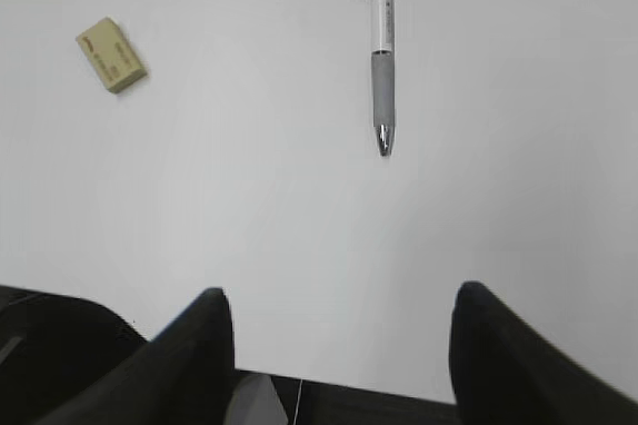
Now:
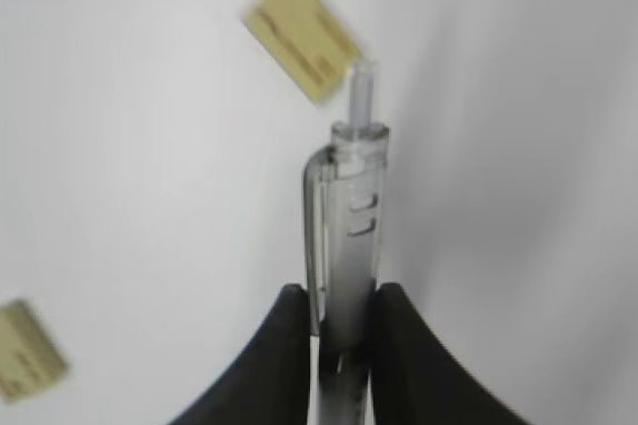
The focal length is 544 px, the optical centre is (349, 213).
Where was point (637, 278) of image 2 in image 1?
out of view
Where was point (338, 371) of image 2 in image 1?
moved
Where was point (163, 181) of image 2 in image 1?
out of view
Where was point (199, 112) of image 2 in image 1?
out of view
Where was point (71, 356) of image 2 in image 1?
[153, 67]
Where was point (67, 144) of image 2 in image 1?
out of view
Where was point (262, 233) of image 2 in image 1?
out of view
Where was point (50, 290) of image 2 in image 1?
[138, 17]
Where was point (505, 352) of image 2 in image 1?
[449, 24]
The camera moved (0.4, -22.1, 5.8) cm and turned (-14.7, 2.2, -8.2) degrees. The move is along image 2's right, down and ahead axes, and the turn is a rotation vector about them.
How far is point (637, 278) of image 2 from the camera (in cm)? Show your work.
Same point in image 1: out of view, so can't triangulate
Depth ≈ 20.1 cm
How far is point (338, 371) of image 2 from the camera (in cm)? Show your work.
Same point in image 1: it moved, so can't triangulate
Depth ≈ 11.2 cm
